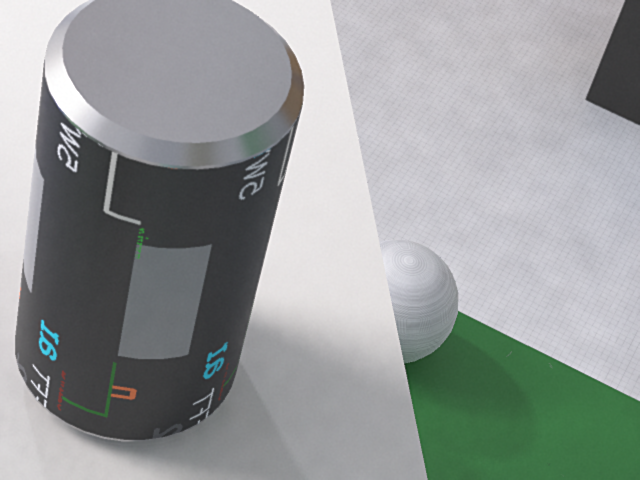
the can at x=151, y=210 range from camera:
0.5 metres
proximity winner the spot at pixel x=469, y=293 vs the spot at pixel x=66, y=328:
The spot at pixel x=66, y=328
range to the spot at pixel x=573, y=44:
2.5 metres
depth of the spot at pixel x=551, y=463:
0.8 metres
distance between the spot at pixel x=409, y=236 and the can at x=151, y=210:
1.8 metres
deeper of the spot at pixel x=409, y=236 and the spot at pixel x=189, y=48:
The spot at pixel x=409, y=236
